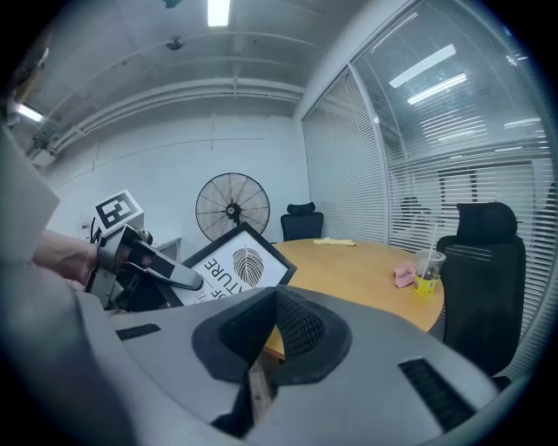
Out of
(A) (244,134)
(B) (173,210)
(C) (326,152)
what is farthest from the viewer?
(A) (244,134)

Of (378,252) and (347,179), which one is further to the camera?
(347,179)

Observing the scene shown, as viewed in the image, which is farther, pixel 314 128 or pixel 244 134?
pixel 244 134

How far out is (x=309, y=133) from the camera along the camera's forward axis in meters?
1.63

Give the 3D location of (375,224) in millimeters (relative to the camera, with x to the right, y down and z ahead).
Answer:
(758, 33, 892)

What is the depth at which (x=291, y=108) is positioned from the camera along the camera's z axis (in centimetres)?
193.9

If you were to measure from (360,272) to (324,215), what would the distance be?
112.3cm

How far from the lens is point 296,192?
6.426ft

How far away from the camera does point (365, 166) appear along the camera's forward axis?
915 mm

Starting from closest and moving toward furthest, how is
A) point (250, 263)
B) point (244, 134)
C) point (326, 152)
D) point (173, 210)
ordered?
point (250, 263) < point (326, 152) < point (173, 210) < point (244, 134)

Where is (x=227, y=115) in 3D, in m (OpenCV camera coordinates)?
(-0.818, -1.687, 1.713)

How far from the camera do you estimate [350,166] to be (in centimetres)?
107.8

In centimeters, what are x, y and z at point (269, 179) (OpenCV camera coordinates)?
(-12.1, -60.7, 189.1)

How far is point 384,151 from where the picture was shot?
737 mm

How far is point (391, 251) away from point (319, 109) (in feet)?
5.66

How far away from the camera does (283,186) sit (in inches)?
75.87

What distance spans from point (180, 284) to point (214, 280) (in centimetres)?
4.9

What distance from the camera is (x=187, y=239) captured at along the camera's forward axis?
5.494 ft

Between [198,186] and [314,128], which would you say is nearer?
[314,128]

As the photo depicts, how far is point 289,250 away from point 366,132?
3.640 feet

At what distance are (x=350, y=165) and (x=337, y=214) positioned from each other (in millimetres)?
505

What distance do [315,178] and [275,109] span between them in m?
1.50

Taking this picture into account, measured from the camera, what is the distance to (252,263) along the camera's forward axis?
21.5 cm
